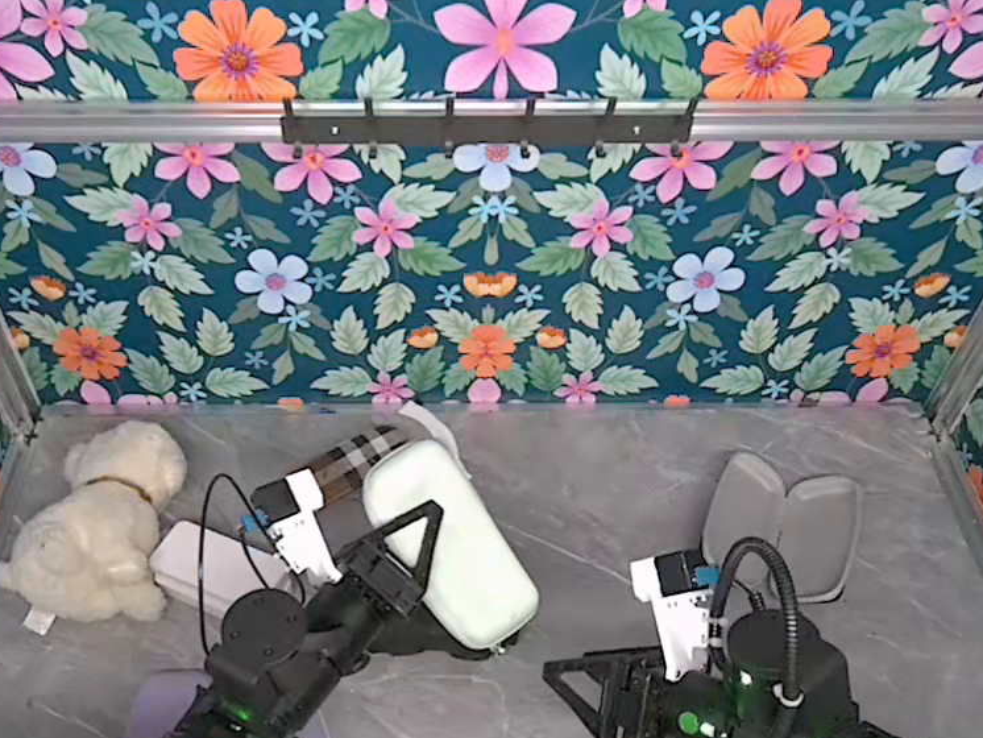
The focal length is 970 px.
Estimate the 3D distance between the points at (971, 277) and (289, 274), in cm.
78.9
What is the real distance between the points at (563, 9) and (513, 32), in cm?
4.9
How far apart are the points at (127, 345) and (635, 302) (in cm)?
62.0
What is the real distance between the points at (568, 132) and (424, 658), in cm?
54.3
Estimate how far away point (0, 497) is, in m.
1.213
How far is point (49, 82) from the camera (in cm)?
93.3
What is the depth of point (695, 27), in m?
0.896
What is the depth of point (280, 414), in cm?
124.7
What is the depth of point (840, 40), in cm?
90.7
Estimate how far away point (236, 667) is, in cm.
62.4
